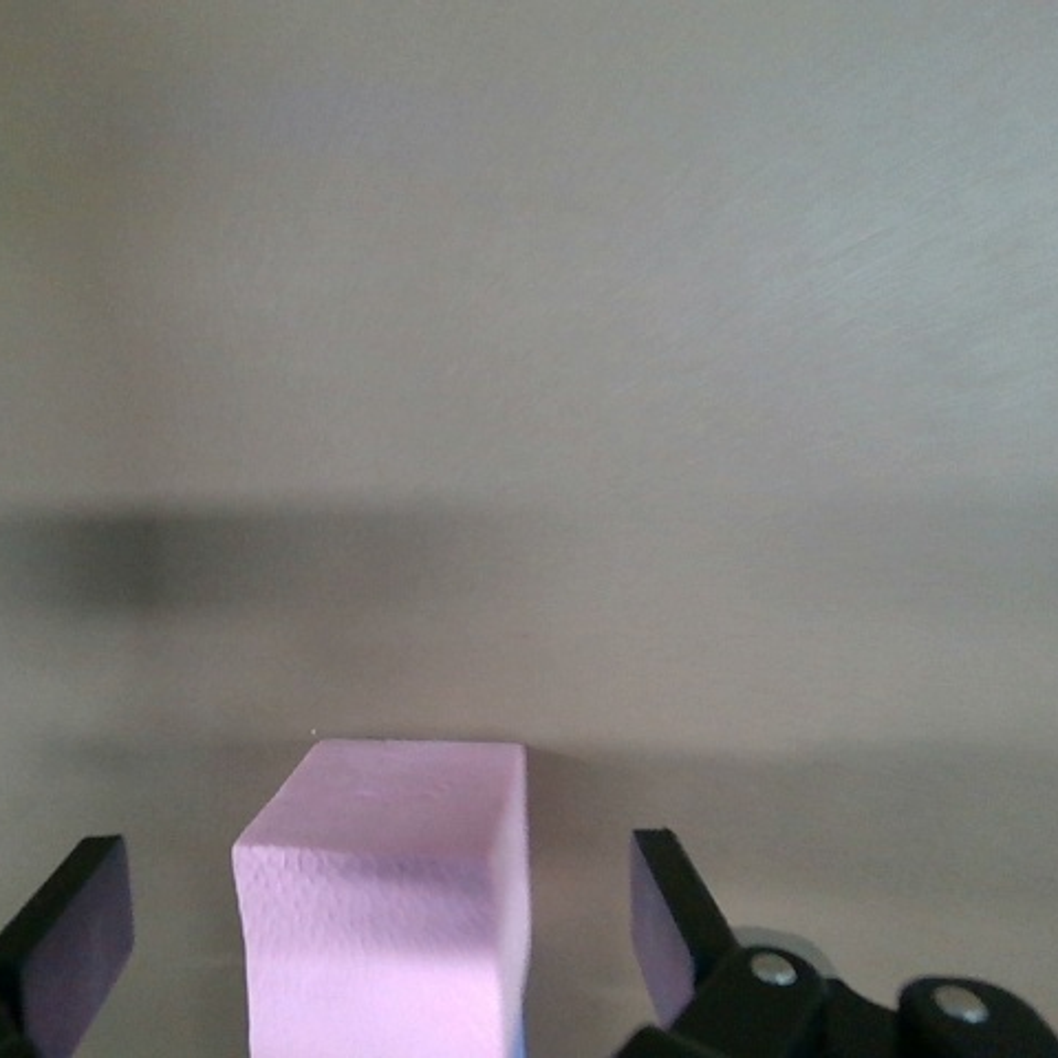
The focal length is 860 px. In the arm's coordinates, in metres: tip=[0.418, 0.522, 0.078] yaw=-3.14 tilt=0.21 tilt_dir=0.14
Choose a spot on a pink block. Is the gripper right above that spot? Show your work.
Pink block: pixel (382, 865)
Going straight down, the gripper lands at: (457, 701)
Gap right in the picture ≈ -0.002 m
Gap up in the picture ≈ -0.010 m
Picture right, in the arm's axes = (cos(yaw), sin(yaw)) = (cos(-3.14), sin(-3.14)) = (-1.000, -0.002)
Picture up, in the arm's axes = (-sin(yaw), cos(yaw)) = (0.002, -1.000)
Move = gap right · picture right + gap up · picture up = -0.002 · (-1.000, -0.002) + (-0.010) · (0.002, -1.000) = (0.002, 0.010) m
New position = tip + move = (0.418, 0.522) + (0.002, 0.010) = (0.420, 0.532) m
Distance to move = √(0.002² + 0.010²) = 0.010 m
Lined up (within 0.02 m)? 0.010 < 0.02, so yes
